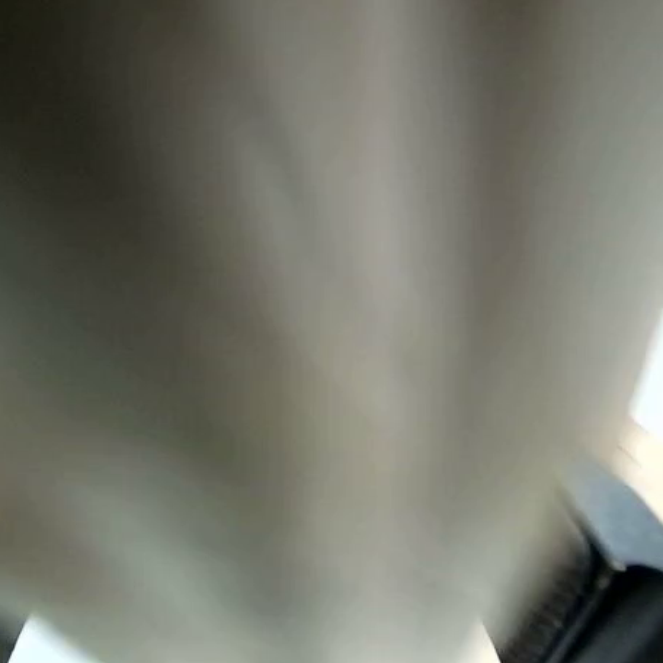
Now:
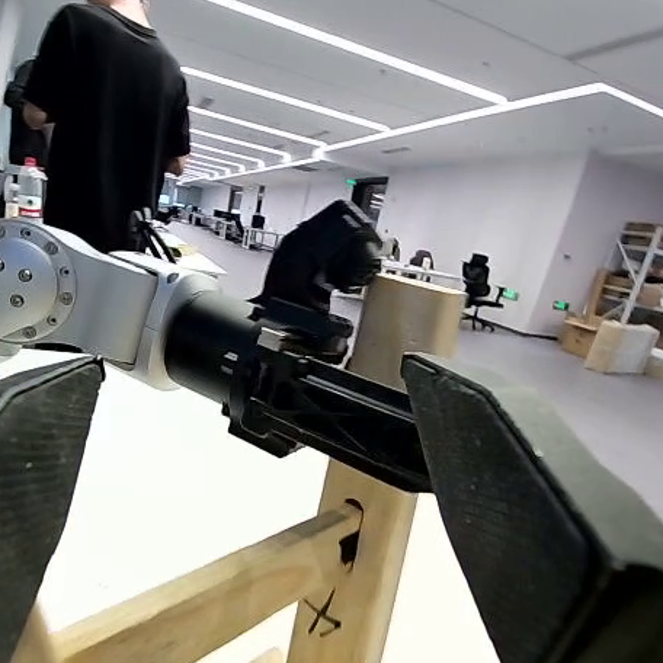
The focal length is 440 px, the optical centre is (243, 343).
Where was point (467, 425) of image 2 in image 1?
on the gripper
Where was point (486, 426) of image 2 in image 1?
on the gripper
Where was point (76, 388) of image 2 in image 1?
on the gripper
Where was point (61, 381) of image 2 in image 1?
on the gripper
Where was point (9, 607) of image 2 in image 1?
on the gripper
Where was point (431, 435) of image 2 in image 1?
on the gripper
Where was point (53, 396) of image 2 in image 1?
on the gripper
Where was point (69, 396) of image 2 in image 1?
on the gripper
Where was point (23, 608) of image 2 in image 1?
on the gripper
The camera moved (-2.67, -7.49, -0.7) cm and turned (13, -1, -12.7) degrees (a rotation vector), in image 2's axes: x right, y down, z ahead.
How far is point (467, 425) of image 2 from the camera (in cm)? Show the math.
In image 1: it moves with the camera, so can't triangulate
Estimated depth ≈ 7.2 cm
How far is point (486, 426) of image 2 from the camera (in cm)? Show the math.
In image 1: it moves with the camera, so can't triangulate
Estimated depth ≈ 6.7 cm
